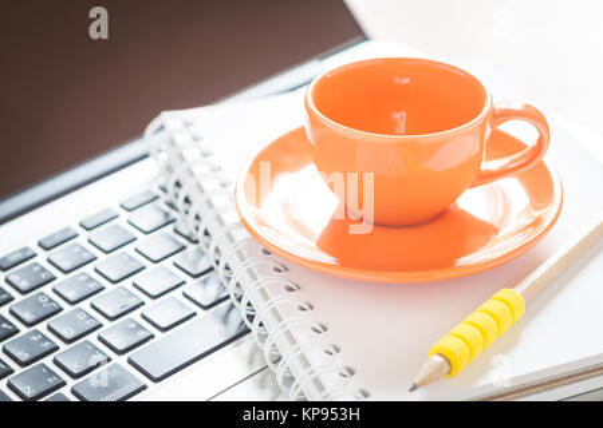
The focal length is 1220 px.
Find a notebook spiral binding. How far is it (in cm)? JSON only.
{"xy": [231, 277], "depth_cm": 53.0}
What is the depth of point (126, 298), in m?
0.522
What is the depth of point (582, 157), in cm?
57.1
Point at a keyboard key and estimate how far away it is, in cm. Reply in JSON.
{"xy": [189, 343], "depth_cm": 50.3}
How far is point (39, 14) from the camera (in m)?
0.603
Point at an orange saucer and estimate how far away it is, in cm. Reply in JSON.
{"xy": [387, 246], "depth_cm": 51.5}
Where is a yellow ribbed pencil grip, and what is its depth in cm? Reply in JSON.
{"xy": [480, 329], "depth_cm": 46.7}
